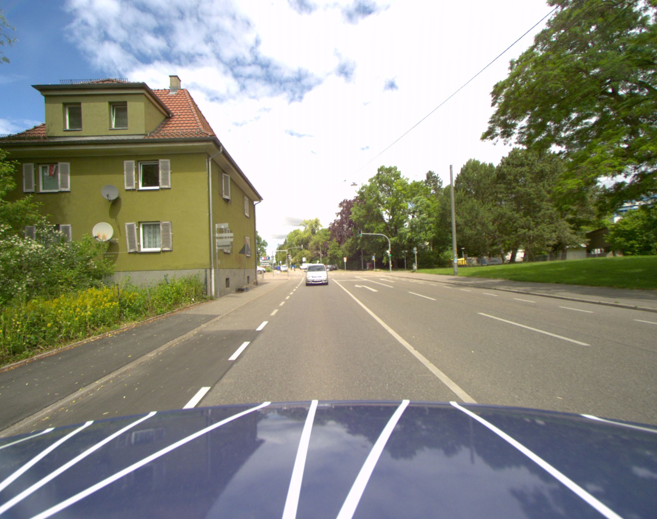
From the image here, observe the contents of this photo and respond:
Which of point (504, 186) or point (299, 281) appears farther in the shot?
point (504, 186)

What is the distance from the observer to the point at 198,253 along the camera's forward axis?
37.8 feet

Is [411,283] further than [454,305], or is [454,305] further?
[411,283]

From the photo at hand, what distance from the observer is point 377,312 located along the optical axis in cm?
890

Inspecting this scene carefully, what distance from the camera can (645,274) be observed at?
15430mm

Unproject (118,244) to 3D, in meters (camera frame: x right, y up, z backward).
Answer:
(-9.25, 0.63, -11.38)

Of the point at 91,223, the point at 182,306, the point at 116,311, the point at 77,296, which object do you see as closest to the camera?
the point at 116,311

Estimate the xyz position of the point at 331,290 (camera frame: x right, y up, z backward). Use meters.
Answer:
(0.13, -1.91, -16.34)

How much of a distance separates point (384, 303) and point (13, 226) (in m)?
10.7

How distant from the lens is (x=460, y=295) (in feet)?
43.3

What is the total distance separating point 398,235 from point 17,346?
45571 mm

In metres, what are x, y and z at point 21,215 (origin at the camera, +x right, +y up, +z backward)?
(-6.26, 0.88, -5.20)

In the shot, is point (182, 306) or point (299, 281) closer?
point (182, 306)

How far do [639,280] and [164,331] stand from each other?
19.2 metres

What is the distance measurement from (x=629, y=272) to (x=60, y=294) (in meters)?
26.6

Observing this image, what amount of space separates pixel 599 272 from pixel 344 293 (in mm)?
16307

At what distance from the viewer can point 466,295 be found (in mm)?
12986

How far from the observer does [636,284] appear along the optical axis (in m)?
12.2

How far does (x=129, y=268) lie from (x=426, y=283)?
18.3 m

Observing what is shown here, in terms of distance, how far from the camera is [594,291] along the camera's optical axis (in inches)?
476

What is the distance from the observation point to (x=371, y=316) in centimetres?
836

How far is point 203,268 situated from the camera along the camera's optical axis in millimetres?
11496

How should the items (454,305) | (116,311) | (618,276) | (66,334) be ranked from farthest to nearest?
(618,276), (454,305), (116,311), (66,334)
